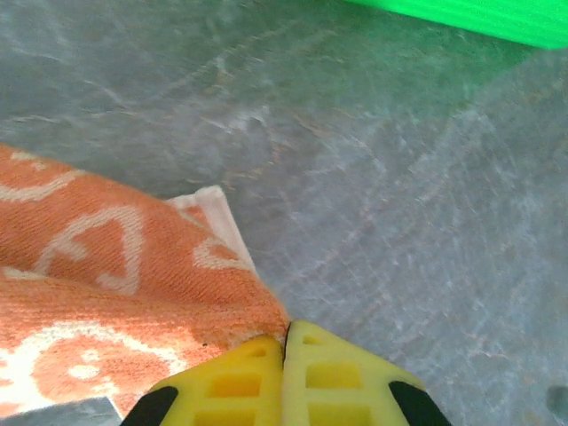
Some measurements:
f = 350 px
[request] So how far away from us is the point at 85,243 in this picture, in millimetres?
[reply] approx. 116 millimetres
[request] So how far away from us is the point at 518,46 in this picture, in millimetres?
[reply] approx. 288 millimetres
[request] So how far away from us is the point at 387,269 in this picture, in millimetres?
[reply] approx. 224 millimetres
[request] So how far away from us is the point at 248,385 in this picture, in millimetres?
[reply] approx. 71 millimetres
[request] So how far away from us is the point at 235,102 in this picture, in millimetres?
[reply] approx. 178 millimetres
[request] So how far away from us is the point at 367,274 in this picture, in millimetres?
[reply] approx. 217 millimetres
